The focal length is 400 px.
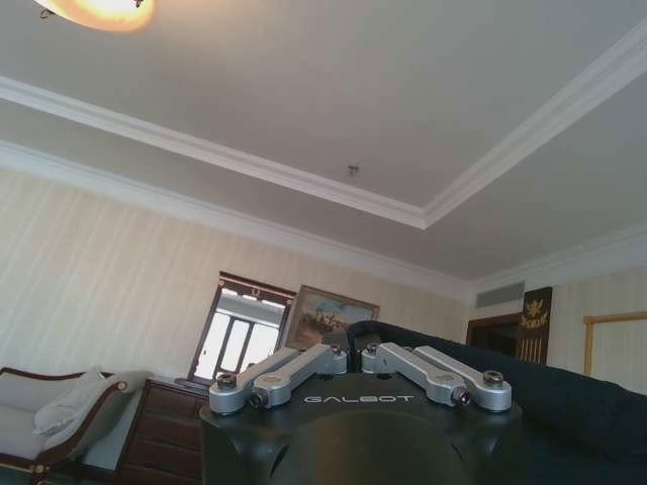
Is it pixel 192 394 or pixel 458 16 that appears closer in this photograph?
pixel 458 16

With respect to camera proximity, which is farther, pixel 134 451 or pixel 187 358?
pixel 187 358

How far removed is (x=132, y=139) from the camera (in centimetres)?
292.0

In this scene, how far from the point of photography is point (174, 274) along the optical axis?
3679mm

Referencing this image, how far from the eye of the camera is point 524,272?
3.373 meters

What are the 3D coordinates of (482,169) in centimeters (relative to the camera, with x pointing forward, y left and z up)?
(235.9, -94.1, 46.5)

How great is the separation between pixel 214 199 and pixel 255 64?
1.853 m

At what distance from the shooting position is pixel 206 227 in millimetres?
3845

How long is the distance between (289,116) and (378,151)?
59.3cm

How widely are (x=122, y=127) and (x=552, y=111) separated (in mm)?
2732

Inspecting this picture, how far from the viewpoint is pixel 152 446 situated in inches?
113.47

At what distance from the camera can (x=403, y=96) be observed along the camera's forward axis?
2006mm

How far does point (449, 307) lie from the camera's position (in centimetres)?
409.1

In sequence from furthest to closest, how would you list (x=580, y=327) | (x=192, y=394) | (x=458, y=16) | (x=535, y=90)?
(x=192, y=394)
(x=580, y=327)
(x=535, y=90)
(x=458, y=16)

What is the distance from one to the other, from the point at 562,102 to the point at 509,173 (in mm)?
515

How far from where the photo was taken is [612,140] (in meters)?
1.766

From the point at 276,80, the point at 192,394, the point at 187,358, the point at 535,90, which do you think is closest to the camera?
the point at 535,90

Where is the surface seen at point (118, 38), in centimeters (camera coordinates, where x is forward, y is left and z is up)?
(210.5, 109.2, 111.0)

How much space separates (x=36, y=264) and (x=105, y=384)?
1506 millimetres

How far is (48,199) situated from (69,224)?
313 mm

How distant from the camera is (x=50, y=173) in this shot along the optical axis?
3.679 metres

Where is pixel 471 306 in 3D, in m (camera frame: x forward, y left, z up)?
(4.093, -1.517, -0.611)

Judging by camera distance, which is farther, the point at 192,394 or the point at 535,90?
the point at 192,394
